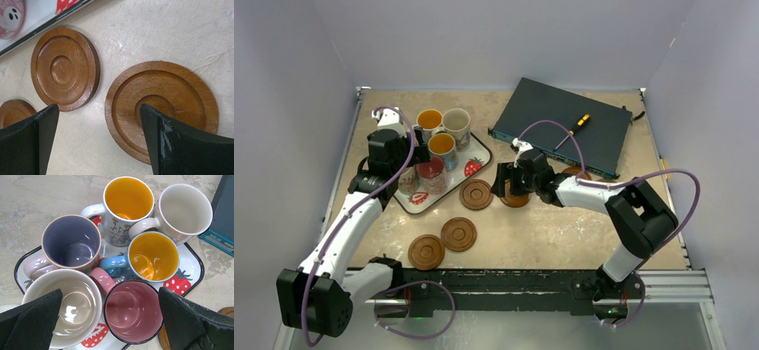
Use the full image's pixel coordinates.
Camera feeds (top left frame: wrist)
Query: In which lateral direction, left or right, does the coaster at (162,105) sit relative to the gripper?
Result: Right
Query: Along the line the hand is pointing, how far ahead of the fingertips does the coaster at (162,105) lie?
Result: 6mm
